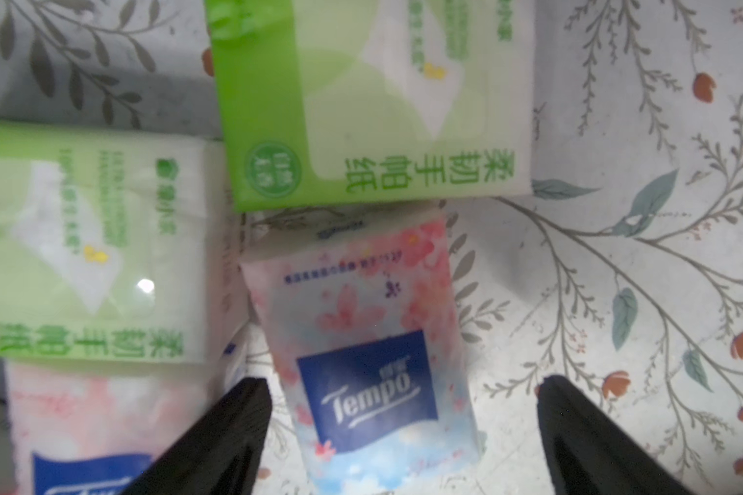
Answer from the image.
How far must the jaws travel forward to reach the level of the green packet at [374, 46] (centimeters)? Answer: 1.5 centimeters
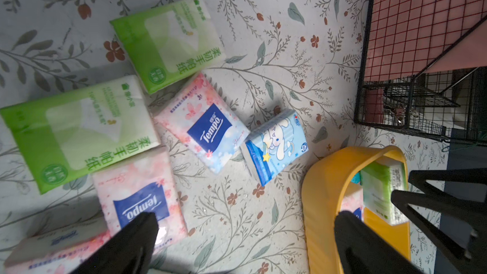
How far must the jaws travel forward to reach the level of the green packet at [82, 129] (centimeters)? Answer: 4.4 centimeters
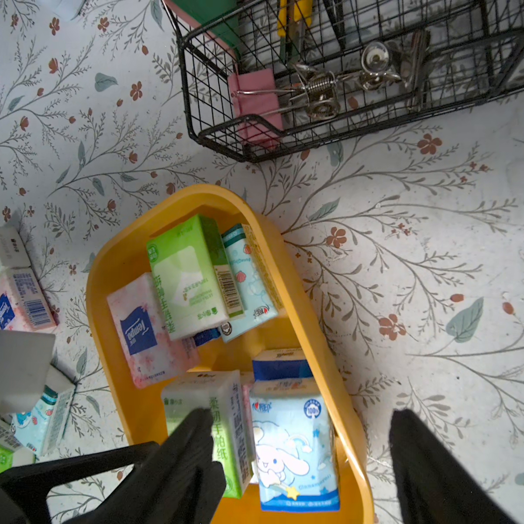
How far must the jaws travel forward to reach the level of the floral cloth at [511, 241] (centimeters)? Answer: 12.3 centimeters
